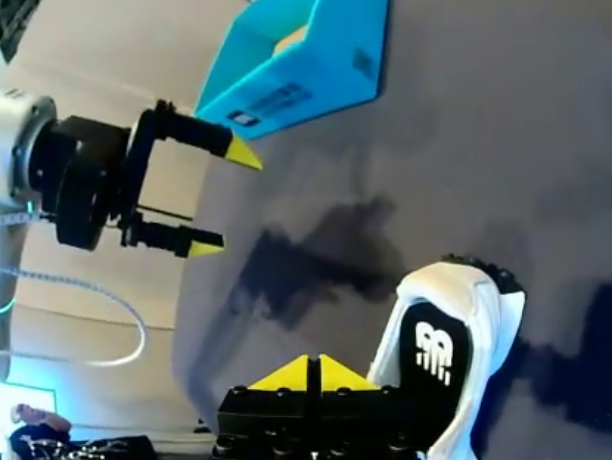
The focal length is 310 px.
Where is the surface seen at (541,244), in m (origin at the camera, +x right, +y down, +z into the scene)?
(0.205, 0.010, 0.214)

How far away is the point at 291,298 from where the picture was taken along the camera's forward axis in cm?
44.5

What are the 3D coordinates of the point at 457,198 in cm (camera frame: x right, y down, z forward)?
(15.4, -3.3, 28.8)

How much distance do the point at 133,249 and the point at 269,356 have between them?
1.304m

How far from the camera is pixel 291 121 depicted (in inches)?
20.96

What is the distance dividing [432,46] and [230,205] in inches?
19.83

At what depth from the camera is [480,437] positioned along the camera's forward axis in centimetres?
20.6

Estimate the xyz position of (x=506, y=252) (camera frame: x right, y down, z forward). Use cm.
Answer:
(18.1, 1.9, 23.9)

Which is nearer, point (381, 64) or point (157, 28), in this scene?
point (381, 64)

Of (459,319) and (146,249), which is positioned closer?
(459,319)

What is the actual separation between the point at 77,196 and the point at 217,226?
55.2cm

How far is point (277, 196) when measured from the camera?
53.2 centimetres

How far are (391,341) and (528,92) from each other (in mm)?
286

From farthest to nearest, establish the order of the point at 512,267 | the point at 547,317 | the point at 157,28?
the point at 157,28
the point at 512,267
the point at 547,317

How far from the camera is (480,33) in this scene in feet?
0.956

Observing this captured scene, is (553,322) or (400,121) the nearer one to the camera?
(553,322)

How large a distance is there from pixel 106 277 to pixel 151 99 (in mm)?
1015

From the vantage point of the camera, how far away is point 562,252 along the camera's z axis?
0.648ft

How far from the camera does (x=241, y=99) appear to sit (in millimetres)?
480

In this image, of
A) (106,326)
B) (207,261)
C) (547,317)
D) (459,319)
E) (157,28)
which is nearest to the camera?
(459,319)

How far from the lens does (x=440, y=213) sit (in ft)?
0.988

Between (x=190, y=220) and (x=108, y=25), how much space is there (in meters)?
1.246

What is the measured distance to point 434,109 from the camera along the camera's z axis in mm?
329
